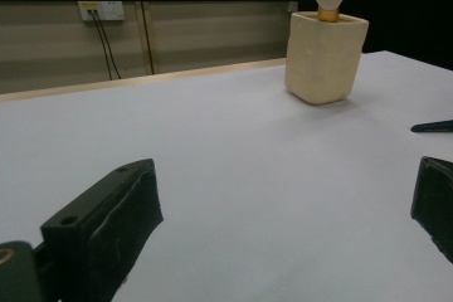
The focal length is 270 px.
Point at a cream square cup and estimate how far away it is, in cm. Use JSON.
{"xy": [325, 43], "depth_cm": 32.9}
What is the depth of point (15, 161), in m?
0.247
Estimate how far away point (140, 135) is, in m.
0.294
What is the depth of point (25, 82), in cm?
114.6
